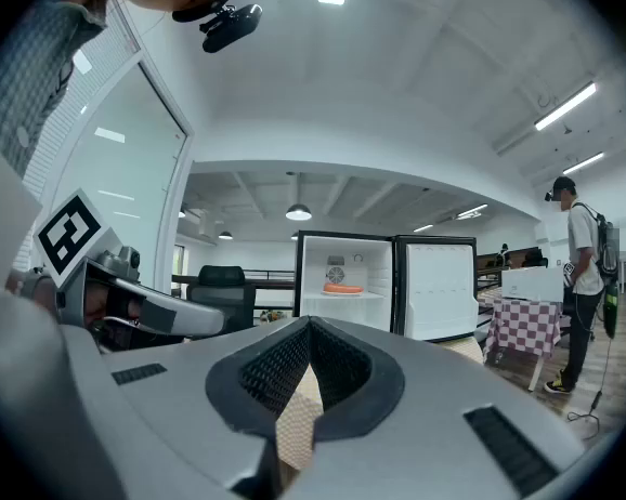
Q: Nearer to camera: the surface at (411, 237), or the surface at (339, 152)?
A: surface at (411, 237)
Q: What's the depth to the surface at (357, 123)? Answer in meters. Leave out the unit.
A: 1.59
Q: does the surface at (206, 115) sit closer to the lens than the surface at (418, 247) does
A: nope
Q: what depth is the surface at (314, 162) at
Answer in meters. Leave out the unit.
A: 1.50
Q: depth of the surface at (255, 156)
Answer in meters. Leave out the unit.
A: 1.43
